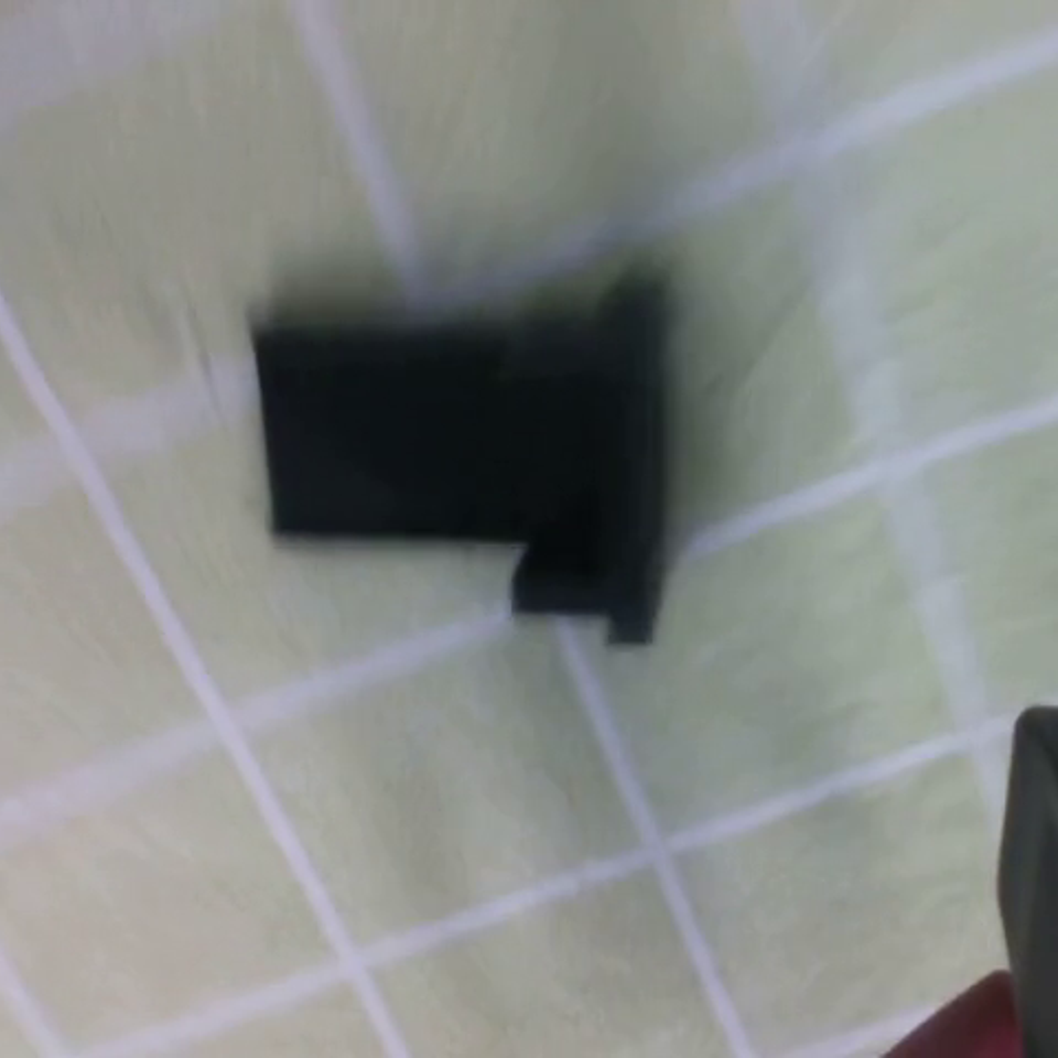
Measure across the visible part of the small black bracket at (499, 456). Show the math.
Real size ~ 5.3 cm
Edges: (267, 456), (668, 456)
Size in the image = 668 - 267 = 401 px
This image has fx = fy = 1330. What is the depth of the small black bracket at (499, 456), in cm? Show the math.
Distance = focal length * real size / size in the image = 1330 * 5.3 / 401 = 17.6 cm
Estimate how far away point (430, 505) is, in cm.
18.1
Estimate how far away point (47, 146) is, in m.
0.172
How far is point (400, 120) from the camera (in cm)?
17.0
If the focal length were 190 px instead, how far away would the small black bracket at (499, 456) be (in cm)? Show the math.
Distance = focal length * real size / size in the image = 190 * 5.3 / 401 = 2.5 cm
